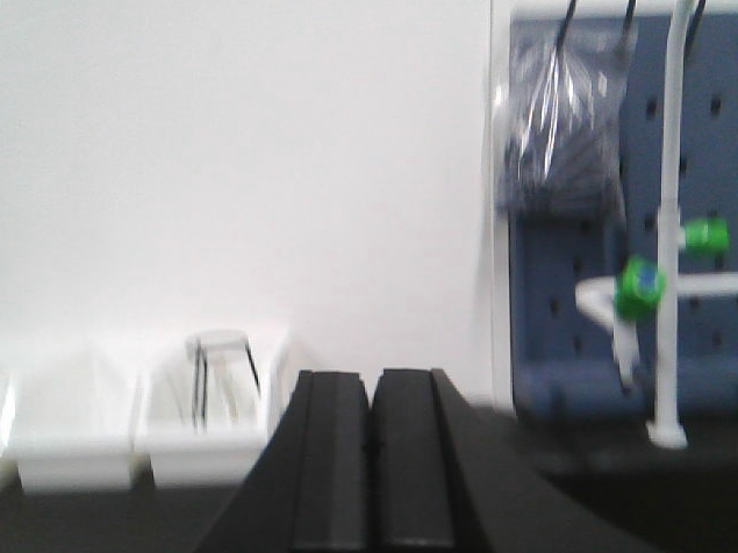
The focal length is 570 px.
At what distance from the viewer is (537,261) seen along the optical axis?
0.843 m

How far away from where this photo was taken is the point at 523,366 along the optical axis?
860mm

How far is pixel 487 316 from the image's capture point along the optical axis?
88.7cm

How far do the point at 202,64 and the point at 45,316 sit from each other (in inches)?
17.66

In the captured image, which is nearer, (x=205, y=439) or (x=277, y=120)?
(x=205, y=439)

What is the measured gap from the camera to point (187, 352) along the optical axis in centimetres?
83.2

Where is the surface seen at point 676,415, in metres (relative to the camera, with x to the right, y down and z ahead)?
(0.412, 0.186, 0.787)

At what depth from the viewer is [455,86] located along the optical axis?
840mm

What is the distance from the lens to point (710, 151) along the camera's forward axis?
0.825 meters

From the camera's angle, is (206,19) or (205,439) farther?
(206,19)

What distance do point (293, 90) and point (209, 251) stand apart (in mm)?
271

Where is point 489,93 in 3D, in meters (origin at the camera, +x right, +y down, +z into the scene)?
(0.176, -0.268, 0.837)

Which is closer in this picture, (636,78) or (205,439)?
(205,439)

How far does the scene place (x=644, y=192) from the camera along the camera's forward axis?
830 millimetres

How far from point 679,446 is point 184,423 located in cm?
63.7

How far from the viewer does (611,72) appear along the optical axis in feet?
2.602

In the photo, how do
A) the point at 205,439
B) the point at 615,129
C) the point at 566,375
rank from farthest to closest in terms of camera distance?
1. the point at 566,375
2. the point at 615,129
3. the point at 205,439

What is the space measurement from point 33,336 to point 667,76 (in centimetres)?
95.1

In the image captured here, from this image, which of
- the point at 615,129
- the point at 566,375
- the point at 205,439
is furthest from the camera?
the point at 566,375

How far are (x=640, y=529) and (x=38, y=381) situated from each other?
0.756 m

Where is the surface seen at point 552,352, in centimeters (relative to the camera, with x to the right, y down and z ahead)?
(27.2, 11.3, 86.3)

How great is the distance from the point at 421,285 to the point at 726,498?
1.509 feet

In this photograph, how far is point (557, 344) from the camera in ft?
2.826
